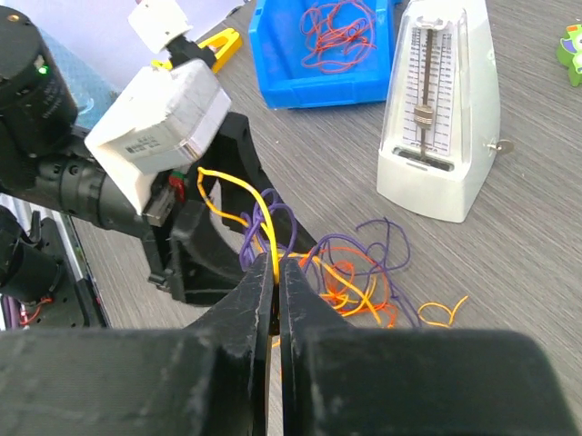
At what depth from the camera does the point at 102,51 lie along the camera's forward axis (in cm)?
64.3

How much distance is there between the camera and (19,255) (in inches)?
17.22

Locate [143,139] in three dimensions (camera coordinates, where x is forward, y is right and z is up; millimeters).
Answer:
(164, -62, 33)

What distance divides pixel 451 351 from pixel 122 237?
1.713 feet

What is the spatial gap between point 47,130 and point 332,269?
0.901 feet

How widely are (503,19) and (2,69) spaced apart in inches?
20.57

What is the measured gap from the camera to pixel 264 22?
44.9 cm

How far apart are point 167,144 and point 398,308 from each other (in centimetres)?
27.1

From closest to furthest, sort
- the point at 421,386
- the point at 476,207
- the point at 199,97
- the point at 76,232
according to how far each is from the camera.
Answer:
the point at 421,386 < the point at 199,97 < the point at 476,207 < the point at 76,232

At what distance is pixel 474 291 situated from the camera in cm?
34.7

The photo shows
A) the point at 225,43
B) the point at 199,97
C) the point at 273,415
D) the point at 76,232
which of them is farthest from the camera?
the point at 225,43

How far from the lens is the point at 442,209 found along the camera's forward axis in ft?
1.21

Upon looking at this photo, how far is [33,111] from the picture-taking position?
182mm

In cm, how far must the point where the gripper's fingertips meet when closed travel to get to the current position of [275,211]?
11.8

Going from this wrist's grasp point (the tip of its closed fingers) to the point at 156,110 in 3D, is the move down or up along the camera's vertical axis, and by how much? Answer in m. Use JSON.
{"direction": "up", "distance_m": 0.060}

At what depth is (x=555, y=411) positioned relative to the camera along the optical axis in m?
0.03

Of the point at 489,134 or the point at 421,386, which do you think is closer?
the point at 421,386

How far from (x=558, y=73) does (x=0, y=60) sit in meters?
0.49

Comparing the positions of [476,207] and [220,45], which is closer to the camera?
[476,207]

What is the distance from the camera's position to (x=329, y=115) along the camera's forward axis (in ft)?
1.60

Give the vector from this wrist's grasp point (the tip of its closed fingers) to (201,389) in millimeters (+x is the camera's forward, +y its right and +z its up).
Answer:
(-115, -2, 2)

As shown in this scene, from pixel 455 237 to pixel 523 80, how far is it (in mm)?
203

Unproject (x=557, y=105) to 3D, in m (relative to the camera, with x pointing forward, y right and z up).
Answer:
(0.403, 0.273, 0.115)

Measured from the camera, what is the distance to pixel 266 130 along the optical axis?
1.672 feet

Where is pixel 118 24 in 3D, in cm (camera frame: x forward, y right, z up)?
(63.2, -28.1, 31.6)

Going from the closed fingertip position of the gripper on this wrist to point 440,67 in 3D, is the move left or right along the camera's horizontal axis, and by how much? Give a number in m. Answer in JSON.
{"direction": "right", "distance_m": 0.107}

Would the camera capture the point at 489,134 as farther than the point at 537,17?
No
